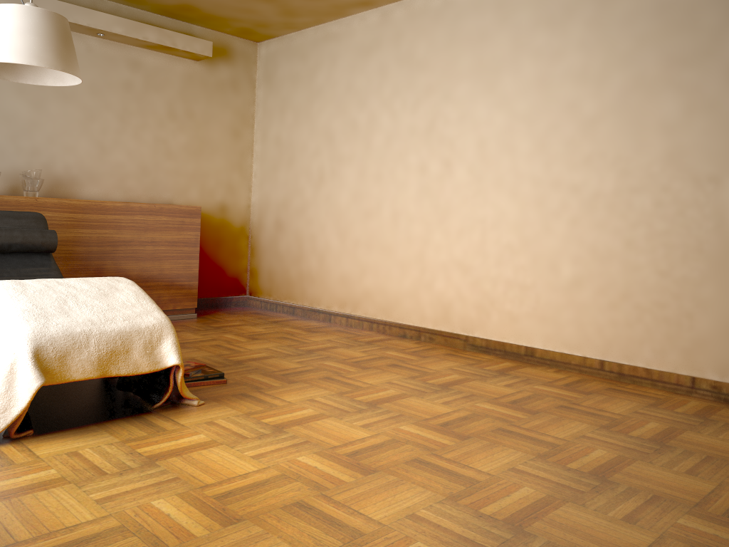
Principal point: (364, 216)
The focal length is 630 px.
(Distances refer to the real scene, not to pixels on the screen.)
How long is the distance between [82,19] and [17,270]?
2103 millimetres

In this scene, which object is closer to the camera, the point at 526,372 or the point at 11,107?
the point at 526,372

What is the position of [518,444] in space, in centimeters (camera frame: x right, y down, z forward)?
(58, 85, 235)

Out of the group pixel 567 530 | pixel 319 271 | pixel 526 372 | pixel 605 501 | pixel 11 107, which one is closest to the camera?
pixel 567 530

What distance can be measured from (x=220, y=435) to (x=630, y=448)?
153cm

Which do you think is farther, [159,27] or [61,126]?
[159,27]

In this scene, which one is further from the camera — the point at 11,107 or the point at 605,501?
the point at 11,107

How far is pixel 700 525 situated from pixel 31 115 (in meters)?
4.64

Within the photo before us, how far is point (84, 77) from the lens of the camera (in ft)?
15.8

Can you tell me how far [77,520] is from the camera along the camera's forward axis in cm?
163

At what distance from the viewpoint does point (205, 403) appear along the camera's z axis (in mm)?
2715

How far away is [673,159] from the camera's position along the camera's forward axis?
3284 mm

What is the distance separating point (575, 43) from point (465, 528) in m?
2.90

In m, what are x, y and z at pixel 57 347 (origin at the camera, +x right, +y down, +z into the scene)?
(-1.11, 0.47, 2.27)

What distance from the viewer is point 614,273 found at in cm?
348

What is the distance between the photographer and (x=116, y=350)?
241 centimetres

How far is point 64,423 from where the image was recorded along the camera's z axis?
238 centimetres

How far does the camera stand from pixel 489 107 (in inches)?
161

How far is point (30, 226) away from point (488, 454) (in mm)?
2815

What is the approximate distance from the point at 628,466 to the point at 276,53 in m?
4.59

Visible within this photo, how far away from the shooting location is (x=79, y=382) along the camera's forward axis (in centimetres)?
297

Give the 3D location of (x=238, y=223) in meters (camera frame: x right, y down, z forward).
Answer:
(-1.17, 0.07, 5.81)

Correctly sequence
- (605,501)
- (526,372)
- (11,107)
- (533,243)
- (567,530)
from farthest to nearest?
1. (11,107)
2. (533,243)
3. (526,372)
4. (605,501)
5. (567,530)
